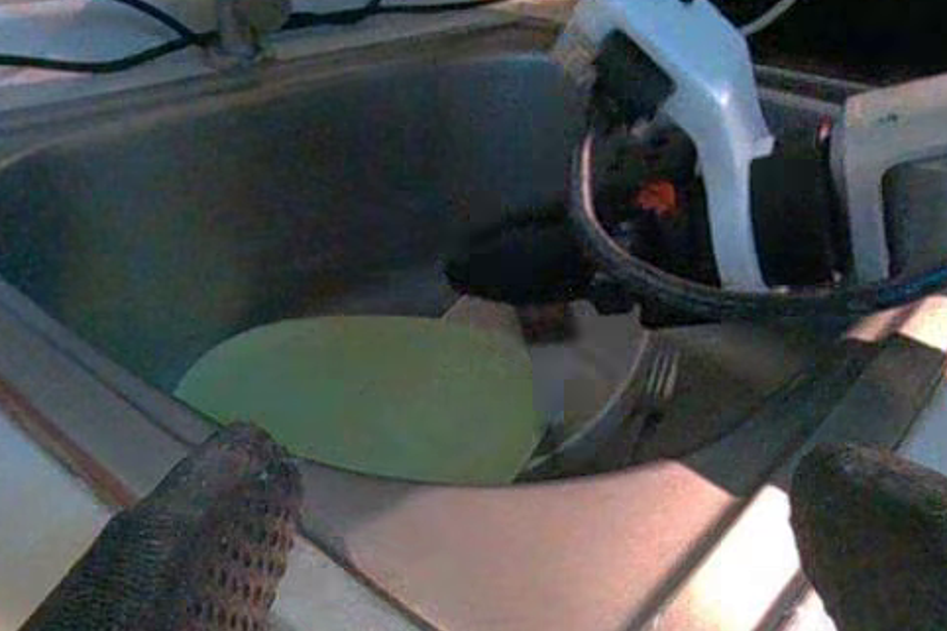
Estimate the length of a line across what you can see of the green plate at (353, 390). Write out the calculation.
Physical size ≈ 20.8 cm
Endpoints: (192, 367), (536, 416)
Apparent size = √((536 - 192)² + (416 - 367)²) = 347 px
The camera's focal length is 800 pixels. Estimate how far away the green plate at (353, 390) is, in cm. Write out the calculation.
Depth = focal length × physical size / apparent size = 800 × 20.8 / 347 = 48.0 cm
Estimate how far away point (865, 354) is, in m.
0.235
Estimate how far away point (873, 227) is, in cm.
22.3
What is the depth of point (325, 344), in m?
0.483
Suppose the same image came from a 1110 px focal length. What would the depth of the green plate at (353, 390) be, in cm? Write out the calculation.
Depth = focal length × physical size / apparent size = 1110 × 20.8 / 347 = 66.5 cm
